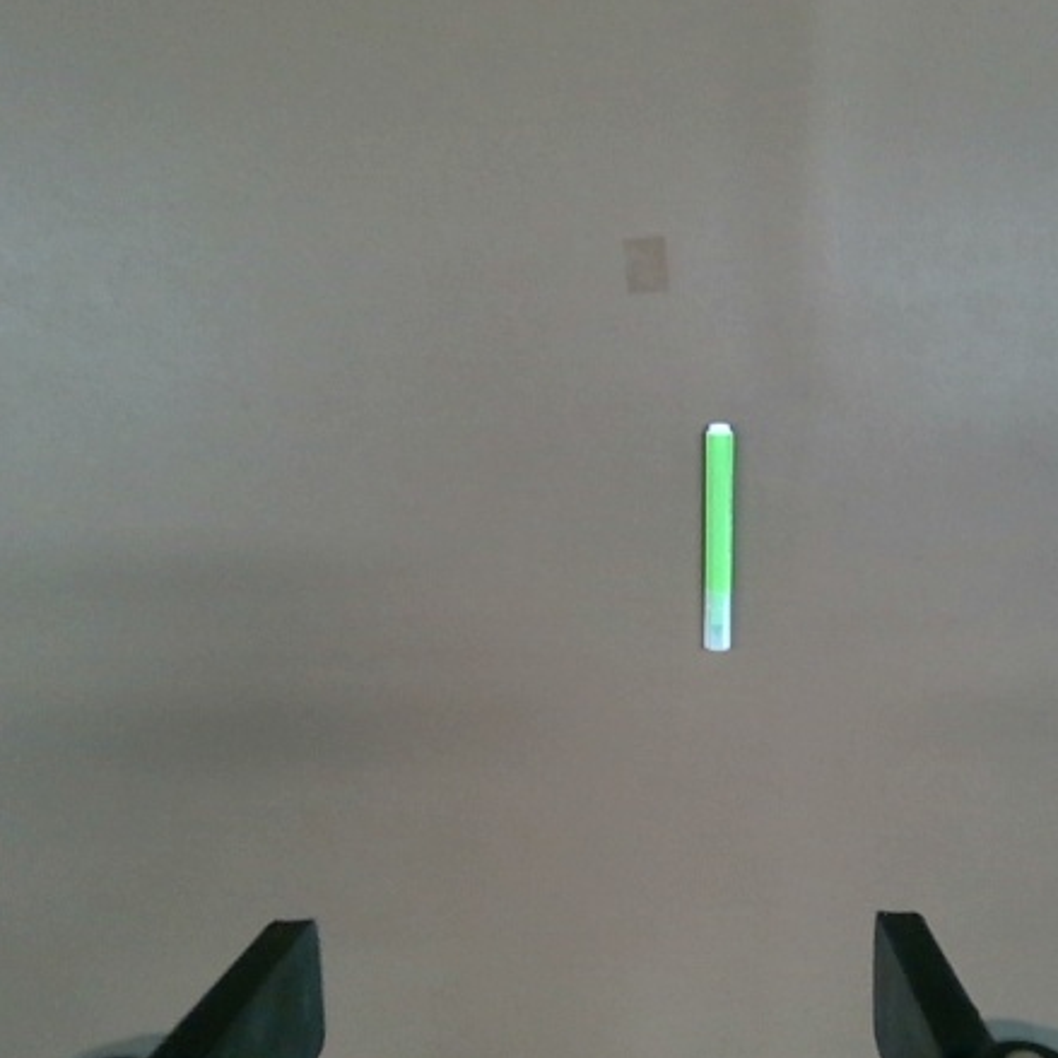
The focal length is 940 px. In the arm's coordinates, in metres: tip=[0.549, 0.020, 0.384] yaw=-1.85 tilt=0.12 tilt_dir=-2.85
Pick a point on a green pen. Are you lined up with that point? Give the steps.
Green pen: at (719, 435)
Spot straight below the gripper: (600, 563)
Gap right in the image ~ 0.071 m
Gap up in the image ~ 0.073 m
Image right, in the arm's axes = (cos(yaw), sin(yaw)) = (cos(-1.85), sin(-1.85)) = (-0.276, -0.961)
Image up, in the arm's axes = (-sin(yaw), cos(yaw)) = (0.961, -0.276)
Move = gap right * image right + gap up * image up = 0.071 * (-0.276, -0.961) + 0.073 * (0.961, -0.276) = (0.051, -0.088) m
New position = tip + move = (0.549, 0.020) + (0.051, -0.088) = (0.600, -0.068) m
Length of the move = sqrt(0.051**2 + (-0.088)**2) = 0.102 m
Lined up (within 0.02 m)? 0.102 >= 0.02, so no
